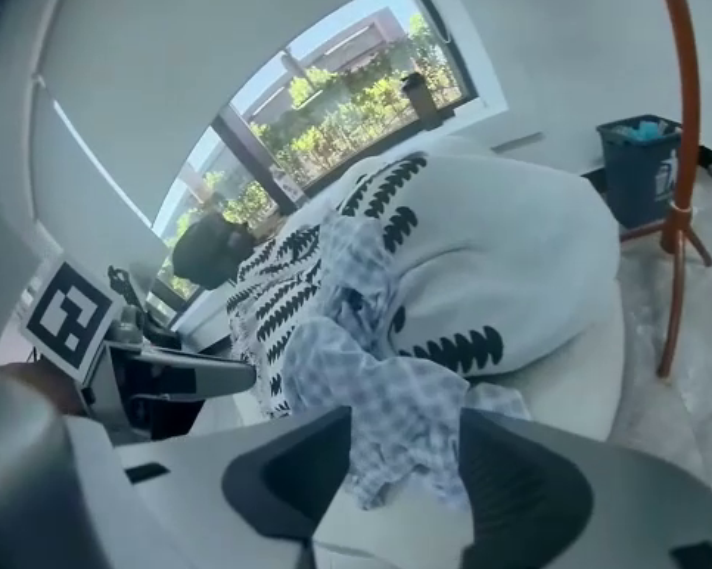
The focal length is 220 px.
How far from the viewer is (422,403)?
17.6 centimetres

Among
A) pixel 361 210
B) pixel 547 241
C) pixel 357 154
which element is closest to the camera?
pixel 547 241

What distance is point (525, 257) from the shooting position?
214mm

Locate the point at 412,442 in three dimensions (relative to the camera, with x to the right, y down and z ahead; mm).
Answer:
(49, 155, 182)

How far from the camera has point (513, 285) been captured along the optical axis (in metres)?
0.215

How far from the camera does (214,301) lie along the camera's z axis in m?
1.277

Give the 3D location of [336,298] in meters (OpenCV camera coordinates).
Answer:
(-0.024, 0.017, 0.278)

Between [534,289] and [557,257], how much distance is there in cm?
4.7

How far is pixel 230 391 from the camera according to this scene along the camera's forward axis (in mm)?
218

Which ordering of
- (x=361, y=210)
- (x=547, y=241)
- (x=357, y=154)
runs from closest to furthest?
1. (x=547, y=241)
2. (x=361, y=210)
3. (x=357, y=154)

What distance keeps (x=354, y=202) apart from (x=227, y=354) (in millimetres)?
1742

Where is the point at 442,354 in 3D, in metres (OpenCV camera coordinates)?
(0.094, 0.077, 0.224)

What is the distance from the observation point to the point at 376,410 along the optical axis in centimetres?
19.1

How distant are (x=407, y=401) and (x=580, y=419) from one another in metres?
0.175

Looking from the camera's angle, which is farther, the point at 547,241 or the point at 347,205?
the point at 347,205

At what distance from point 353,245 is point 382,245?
3.6 cm

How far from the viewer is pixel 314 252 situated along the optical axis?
55.9cm

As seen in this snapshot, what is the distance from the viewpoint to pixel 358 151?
2.892ft

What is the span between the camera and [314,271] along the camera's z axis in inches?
17.81

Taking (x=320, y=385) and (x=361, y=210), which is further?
(x=361, y=210)

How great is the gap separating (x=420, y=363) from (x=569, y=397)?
0.160m

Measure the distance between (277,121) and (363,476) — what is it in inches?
50.47
